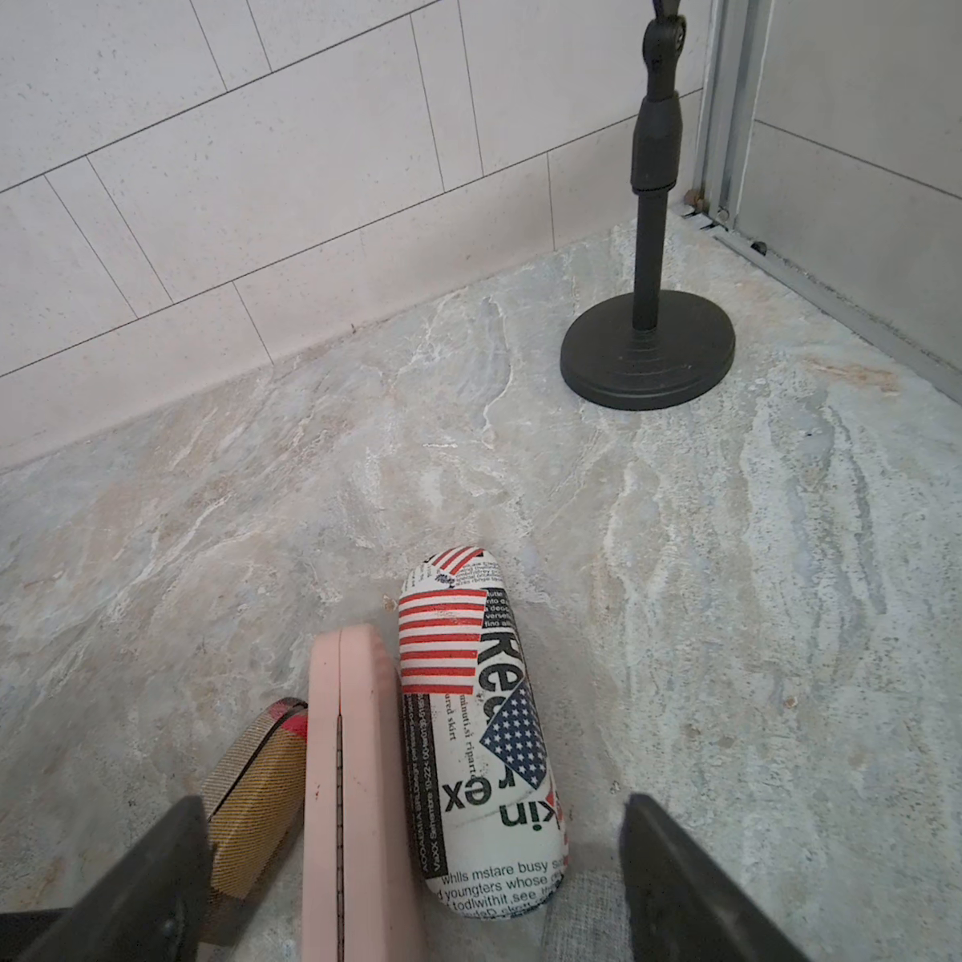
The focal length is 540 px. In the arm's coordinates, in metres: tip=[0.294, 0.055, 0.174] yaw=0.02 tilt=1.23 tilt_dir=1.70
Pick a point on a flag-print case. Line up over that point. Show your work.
Flag-print case: pixel (480, 732)
Going straight down, the gripper lands at: (534, 946)
Error right in the picture ~ -0.008 m
Error up in the picture ~ 0.064 m
Picture right, in the arm's axes = (cos(yaw), sin(yaw)) = (cos(0.02), sin(0.02)) = (1.000, 0.020)
Picture up, in the arm's axes = (-sin(yaw), cos(yaw)) = (-0.020, 1.000)
Move = error right * picture right + error up * picture up = -0.008 * (1.000, 0.020) + 0.064 * (-0.020, 1.000) = (-0.009, 0.064) m
Target = tip + move = (0.294, 0.055) + (-0.009, 0.064) = (0.285, 0.119) m
Distance to move = sqrt((-0.009)**2 + 0.064**2) = 0.065 m
Lined up before moving (within 0.02 m)? 0.065 >= 0.02, so no
